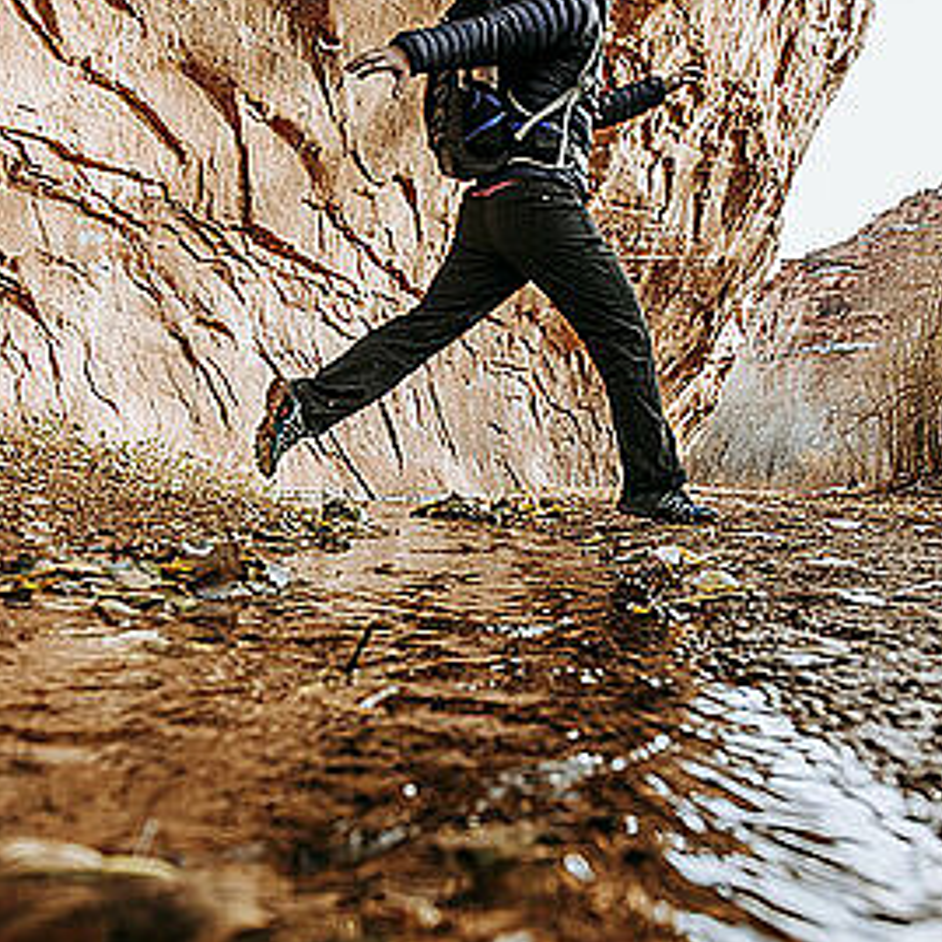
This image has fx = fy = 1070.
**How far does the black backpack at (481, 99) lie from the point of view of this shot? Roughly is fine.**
282 cm

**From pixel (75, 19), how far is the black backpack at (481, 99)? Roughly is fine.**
192 cm

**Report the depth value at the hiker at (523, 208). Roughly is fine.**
283 cm

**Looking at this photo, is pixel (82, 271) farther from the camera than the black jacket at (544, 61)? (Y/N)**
Y

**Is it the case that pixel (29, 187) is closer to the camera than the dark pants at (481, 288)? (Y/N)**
N

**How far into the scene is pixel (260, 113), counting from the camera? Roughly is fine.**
449 cm

